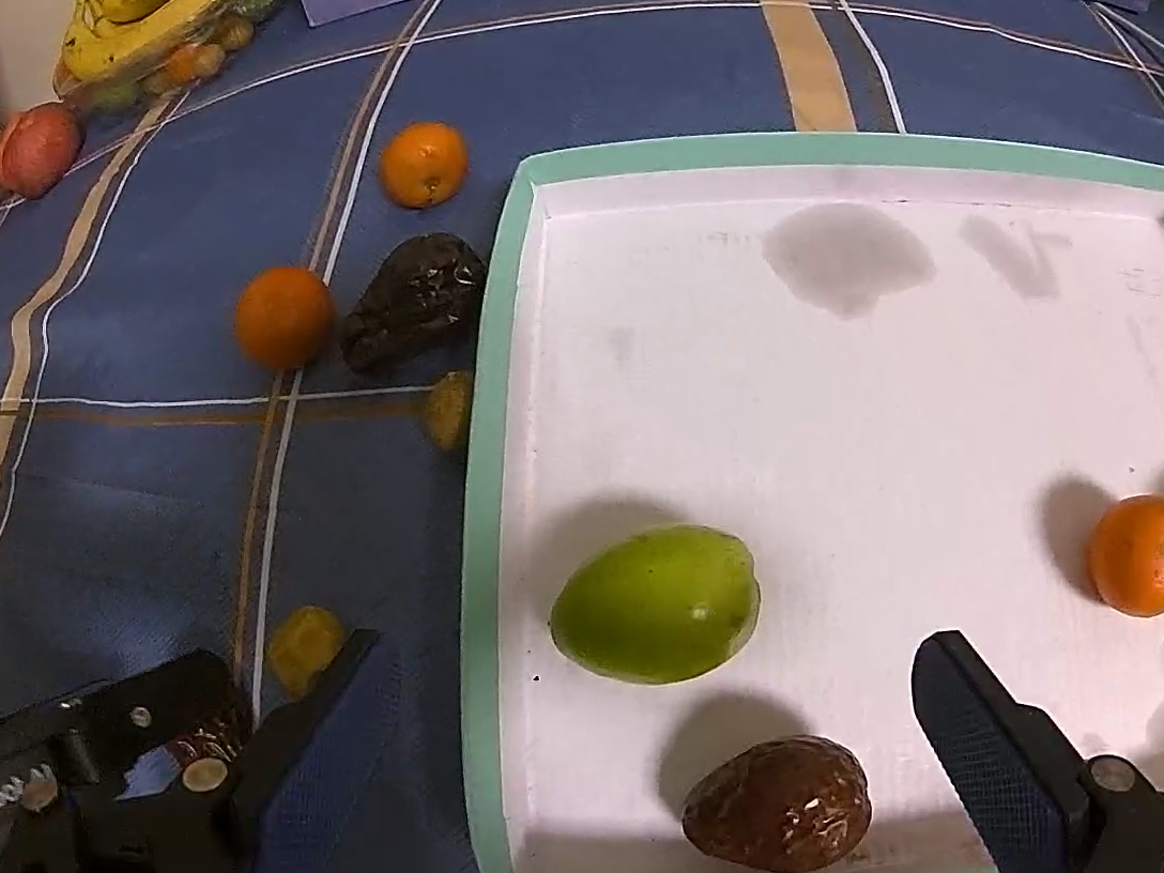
Query: Guess the length of the green fruit at pixel x=670, y=600.
Result: Around 50mm, longest side.
Query: For my lab report, what is the width of the green fruit at pixel x=670, y=600?
Result: Close to 35mm.
Query: From this vantage point, how far off is the dark brown fruit at pixel x=783, y=808?
Result: 130mm from the camera.
Query: How far away does the orange at pixel x=1139, y=542 sit from the point where this was shot?
Result: It's roughly 142mm from the lens.
